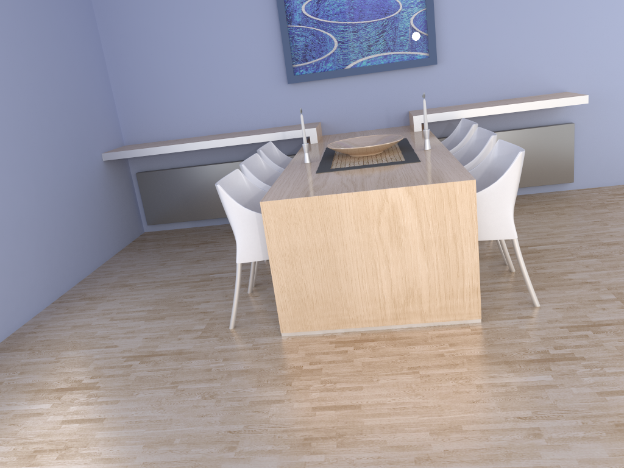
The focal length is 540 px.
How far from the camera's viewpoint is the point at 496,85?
451 cm

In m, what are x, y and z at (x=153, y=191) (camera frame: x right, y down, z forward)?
(-1.46, -0.39, 5.00)

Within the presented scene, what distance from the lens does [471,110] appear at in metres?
4.15

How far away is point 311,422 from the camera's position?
2072mm

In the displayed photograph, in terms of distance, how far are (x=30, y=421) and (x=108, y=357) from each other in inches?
21.0

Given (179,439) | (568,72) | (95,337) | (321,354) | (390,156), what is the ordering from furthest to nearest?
1. (568,72)
2. (390,156)
3. (95,337)
4. (321,354)
5. (179,439)

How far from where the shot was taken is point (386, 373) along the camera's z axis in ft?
7.65

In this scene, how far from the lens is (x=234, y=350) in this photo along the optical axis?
2708 mm

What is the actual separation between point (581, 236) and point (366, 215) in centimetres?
187

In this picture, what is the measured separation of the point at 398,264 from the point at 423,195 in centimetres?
36

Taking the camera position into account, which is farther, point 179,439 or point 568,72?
point 568,72

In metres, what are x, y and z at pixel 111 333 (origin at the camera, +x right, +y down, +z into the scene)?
(-1.15, 0.57, 3.09)

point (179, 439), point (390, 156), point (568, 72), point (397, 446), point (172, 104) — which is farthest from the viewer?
point (172, 104)

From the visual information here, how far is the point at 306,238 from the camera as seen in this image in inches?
103

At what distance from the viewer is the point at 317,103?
4696 millimetres

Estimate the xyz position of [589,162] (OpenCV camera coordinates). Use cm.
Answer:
(238, -61, 463)

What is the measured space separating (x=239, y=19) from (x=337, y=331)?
3018 mm

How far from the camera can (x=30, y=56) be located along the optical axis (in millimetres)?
3699

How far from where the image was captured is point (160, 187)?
4.98 metres

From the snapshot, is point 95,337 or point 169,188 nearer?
point 95,337

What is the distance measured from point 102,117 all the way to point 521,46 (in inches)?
139

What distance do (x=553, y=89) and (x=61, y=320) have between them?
4115 mm

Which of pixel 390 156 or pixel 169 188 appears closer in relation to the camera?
pixel 390 156
